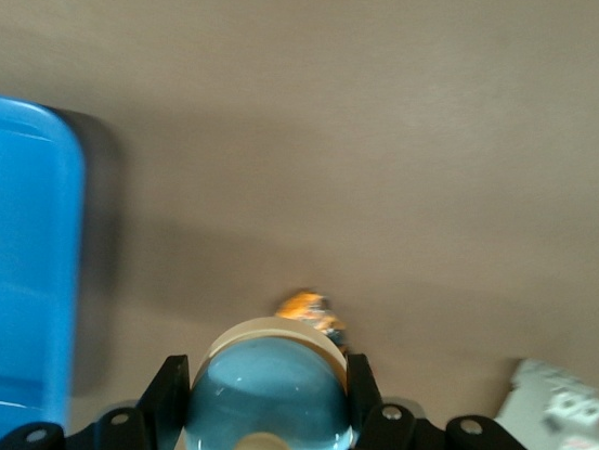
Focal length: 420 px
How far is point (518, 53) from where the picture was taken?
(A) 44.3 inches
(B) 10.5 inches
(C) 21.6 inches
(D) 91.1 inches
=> B
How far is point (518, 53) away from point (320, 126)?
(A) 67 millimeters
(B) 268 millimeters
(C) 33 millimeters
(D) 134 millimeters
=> D
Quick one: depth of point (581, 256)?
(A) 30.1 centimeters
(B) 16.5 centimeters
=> A
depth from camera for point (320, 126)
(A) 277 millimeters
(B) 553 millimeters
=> A
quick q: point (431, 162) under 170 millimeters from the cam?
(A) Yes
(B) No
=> B
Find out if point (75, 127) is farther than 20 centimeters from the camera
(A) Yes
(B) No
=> A
